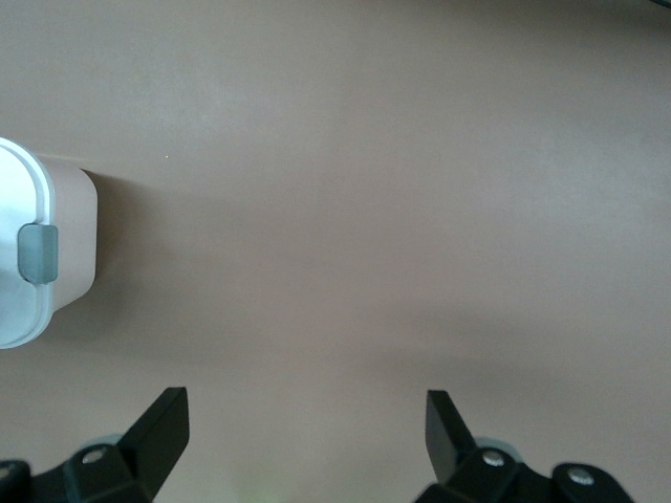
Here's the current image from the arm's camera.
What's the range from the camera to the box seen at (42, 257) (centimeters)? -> 43.2 centimeters
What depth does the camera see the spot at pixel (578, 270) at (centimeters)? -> 59.6 centimeters
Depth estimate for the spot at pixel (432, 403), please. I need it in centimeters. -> 15.8 centimeters
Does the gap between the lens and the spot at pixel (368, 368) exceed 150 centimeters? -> no
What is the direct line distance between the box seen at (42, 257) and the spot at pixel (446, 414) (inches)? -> 18.4 inches
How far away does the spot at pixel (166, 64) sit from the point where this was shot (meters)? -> 0.551 meters
